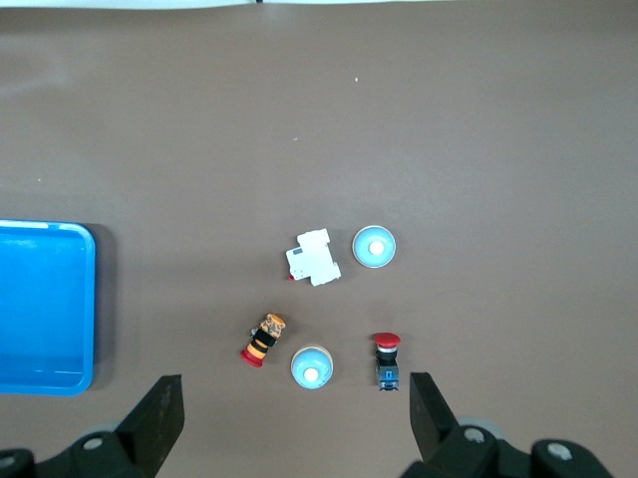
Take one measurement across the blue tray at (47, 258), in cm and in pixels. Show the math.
True size ≈ 26.0 cm
Opposite edges: (47, 222), (47, 393)
Apparent size = 393 - 222 = 171 px
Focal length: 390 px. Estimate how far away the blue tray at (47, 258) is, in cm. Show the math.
Distance = focal length * true size / apparent size = 390 * 26.0 / 171 = 59.3 cm
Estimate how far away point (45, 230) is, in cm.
57.2
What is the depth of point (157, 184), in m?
0.593
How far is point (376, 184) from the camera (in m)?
0.586
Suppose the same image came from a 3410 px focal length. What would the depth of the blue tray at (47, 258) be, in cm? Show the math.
Distance = focal length * true size / apparent size = 3410 * 26.0 / 171 = 518.5 cm
